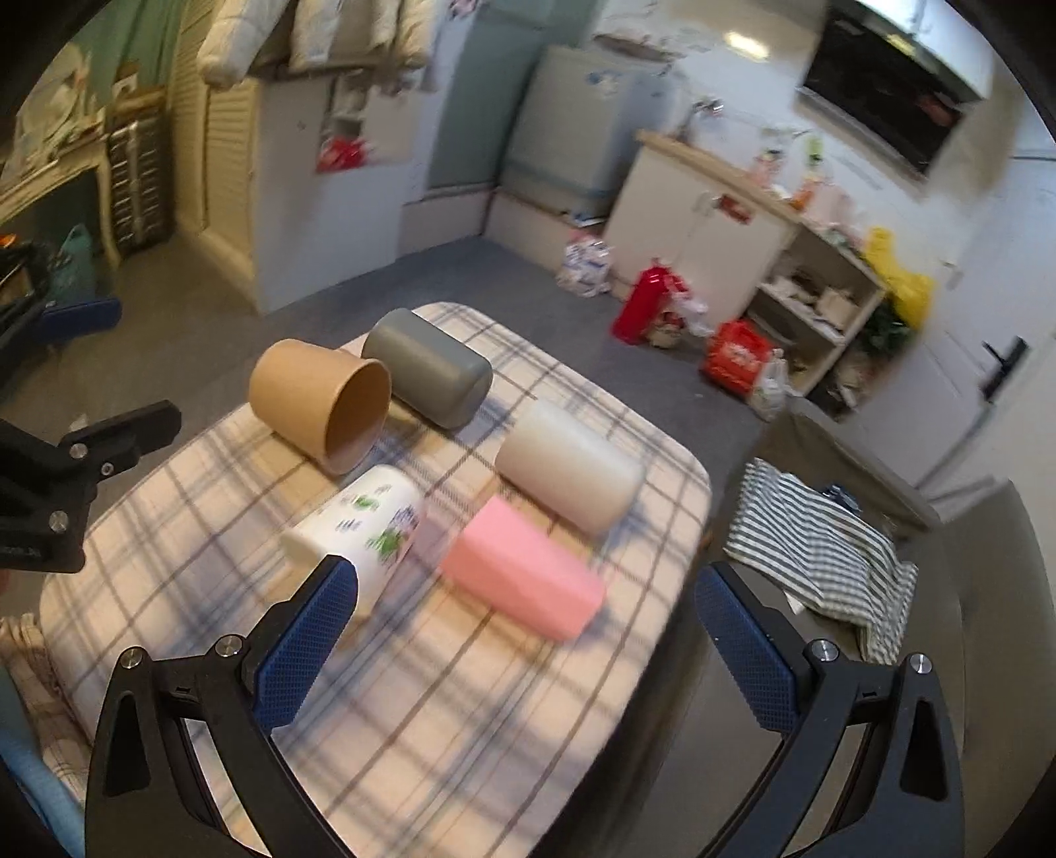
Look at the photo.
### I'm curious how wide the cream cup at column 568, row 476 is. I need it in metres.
0.071 m

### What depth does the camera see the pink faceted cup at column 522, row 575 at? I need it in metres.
0.234 m

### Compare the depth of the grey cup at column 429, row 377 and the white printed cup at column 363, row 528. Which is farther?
the grey cup

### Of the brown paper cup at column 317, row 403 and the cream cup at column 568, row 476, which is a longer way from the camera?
the cream cup

